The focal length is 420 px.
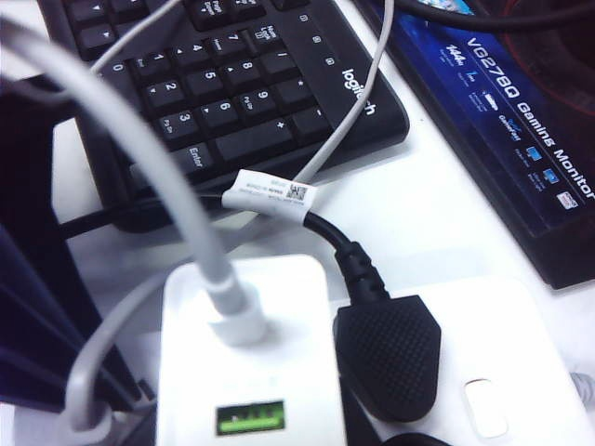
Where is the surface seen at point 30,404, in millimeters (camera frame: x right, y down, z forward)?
(-73, 49, 114)

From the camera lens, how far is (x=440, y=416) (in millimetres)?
134

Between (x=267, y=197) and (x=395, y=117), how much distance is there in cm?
8.2

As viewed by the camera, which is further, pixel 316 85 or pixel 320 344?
pixel 316 85

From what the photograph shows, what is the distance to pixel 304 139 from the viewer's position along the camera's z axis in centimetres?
19.8

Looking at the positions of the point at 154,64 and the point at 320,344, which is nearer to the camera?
the point at 320,344

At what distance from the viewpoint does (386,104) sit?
0.21m

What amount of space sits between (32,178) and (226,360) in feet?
0.24

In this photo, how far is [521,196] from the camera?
20.7cm

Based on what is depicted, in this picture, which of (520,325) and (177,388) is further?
(520,325)

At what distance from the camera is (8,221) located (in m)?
0.11

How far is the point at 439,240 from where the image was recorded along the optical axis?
201mm

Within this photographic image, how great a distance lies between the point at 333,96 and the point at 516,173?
99 millimetres

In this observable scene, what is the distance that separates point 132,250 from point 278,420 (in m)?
0.13

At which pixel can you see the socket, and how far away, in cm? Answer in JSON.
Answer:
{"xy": [535, 363], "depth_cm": 14.7}

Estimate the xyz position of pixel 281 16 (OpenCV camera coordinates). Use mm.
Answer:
(-11, -108, 224)

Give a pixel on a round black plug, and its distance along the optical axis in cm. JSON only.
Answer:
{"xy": [386, 353], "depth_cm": 13.1}

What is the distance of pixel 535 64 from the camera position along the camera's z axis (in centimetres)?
24.5

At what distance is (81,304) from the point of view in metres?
0.12
